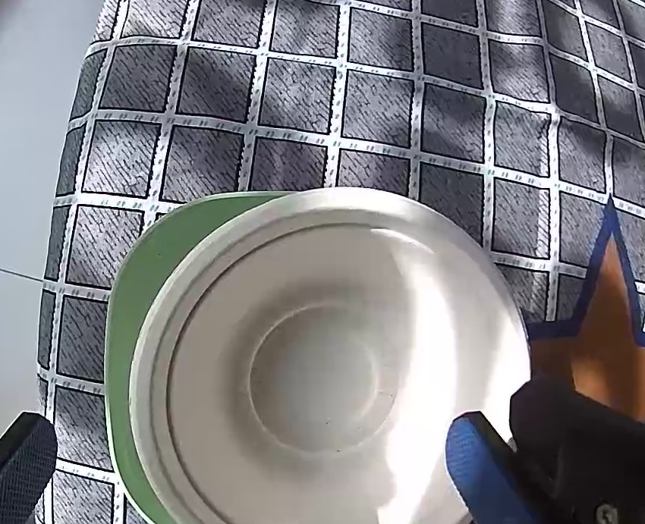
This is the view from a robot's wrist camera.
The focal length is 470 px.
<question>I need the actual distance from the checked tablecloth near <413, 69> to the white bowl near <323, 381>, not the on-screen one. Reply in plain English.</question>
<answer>Looks like 16.2 centimetres.</answer>
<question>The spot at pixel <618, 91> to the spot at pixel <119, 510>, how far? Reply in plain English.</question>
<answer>Roughly 37.7 centimetres.</answer>
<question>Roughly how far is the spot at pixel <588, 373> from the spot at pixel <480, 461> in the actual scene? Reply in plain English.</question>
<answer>It comes to 16.8 centimetres.</answer>
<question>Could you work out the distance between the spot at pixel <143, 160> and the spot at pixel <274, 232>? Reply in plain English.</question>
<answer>Best guess: 9.8 centimetres.</answer>
